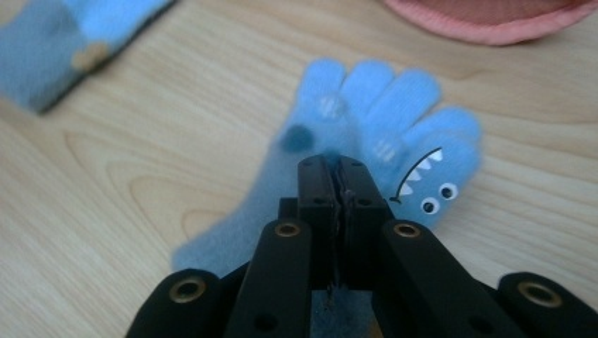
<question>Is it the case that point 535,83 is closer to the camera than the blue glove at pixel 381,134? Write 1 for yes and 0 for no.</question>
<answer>0</answer>
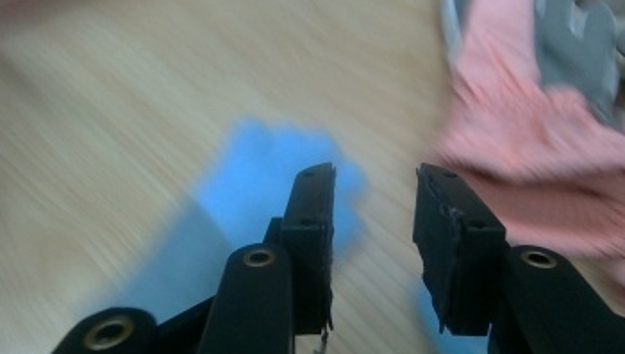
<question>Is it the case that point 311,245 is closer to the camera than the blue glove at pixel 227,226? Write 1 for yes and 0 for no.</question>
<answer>1</answer>
